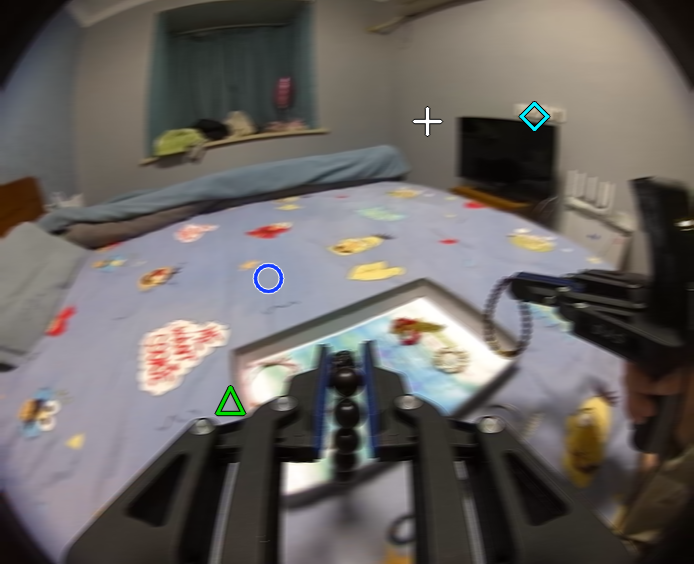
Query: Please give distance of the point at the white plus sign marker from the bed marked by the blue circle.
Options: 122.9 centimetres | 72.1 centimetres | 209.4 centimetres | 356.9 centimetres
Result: 209.4 centimetres
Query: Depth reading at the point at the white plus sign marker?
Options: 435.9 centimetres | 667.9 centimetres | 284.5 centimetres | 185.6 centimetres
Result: 185.6 centimetres
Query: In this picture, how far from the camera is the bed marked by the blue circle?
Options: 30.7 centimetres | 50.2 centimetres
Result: 50.2 centimetres
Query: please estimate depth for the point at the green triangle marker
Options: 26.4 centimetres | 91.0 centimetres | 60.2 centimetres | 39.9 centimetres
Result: 26.4 centimetres
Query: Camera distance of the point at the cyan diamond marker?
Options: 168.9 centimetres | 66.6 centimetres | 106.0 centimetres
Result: 106.0 centimetres
